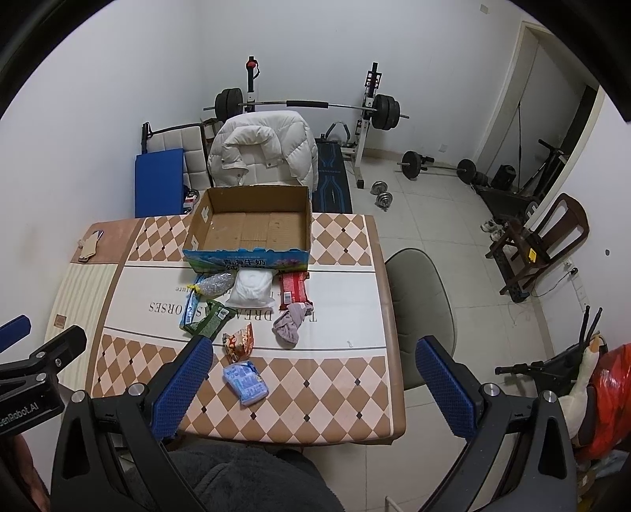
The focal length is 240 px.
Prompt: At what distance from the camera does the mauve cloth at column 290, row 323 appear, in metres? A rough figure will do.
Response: Roughly 0.56 m.

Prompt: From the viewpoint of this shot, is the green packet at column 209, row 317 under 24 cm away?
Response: No.

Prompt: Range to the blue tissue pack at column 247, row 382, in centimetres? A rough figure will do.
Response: It's about 46 cm away.

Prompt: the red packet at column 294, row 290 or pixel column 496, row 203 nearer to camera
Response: Looks like the red packet at column 294, row 290.

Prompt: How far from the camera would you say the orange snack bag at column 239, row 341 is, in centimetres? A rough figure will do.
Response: About 52 cm.

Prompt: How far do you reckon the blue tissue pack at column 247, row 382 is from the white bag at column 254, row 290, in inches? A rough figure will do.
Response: I get 8 in.

